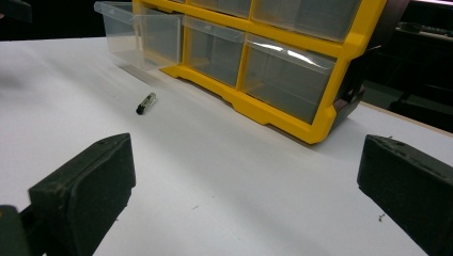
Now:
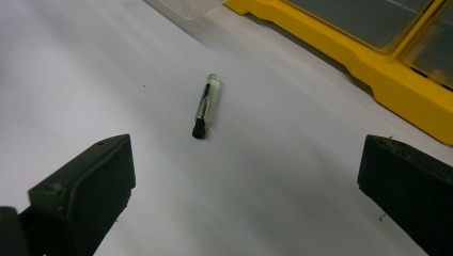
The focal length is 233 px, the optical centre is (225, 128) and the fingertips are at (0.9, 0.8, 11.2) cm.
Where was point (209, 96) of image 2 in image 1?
[149, 99]
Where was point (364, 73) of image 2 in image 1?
[228, 96]
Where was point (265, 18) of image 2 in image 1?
[186, 78]
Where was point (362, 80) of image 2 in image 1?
[228, 100]
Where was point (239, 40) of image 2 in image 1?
[171, 86]
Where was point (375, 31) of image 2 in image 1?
[228, 79]
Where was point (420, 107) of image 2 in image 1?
[250, 108]
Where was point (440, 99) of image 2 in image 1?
[259, 104]
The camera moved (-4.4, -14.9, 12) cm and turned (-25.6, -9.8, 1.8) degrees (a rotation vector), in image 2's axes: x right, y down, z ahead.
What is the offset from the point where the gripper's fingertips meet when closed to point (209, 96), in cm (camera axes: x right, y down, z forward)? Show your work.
In image 1: (149, 99)
Lens distortion: small
Without the rotation = (149, 99) rotated by (25.6, 9.8, -1.8) degrees = (180, -15)
Disparity in y = -15 - 96 = -111 px
Pixels from centre = -15 - 128 = -143 px
Depth = (focal length * move down - pixels from centre * move ahead) / disparity = (233 * (-14.9) - (-143) * 12) / (-111) = (-3471.7 - (-1716)) / (-111) = -1755.7 / (-111) = 15.8 cm
Right of the camera = (x - centre x) * depth / focal length = (209 - 225) * 15.8 / 233 = -1.1 cm
Down from the camera = (y - centre y) * depth / focal length = (96 - 128) * 15.8 / 233 = -2.2 cm
From the fingertips = (right, down, depth) - fingertips = (-1.1, -2.2, 15.8) - (0.9, 0.8, 11.2) = (-2.0, -3.0, 4.6) cm
Between the fingers? no
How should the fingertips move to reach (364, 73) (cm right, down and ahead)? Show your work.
In image 1: (228, 96)
Lens distortion: small
Without the rotation = (228, 96) rotated by (25.6, 9.8, -1.8) degrees = (270, -29)
Disparity in y = -29 - 73 = -102 px
Pixels from centre = -29 - 128 = -157 px
Depth = (focal length * move down - pixels from centre * move ahead) / disparity = (233 * (-14.9) - (-157) * 12) / (-102) = (-3471.7 - (-1884)) / (-102) = -1587.7 / (-102) = 15.6 cm
Right of the camera ~ 9.4 cm
Down from the camera ~ -3.8 cm
From the fingertips = (right, down, depth) - fingertips = (9.4, -3.8, 15.6) - (0.9, 0.8, 11.2) = (8.5, -4.6, 4.4) cm
Between the fingers? no
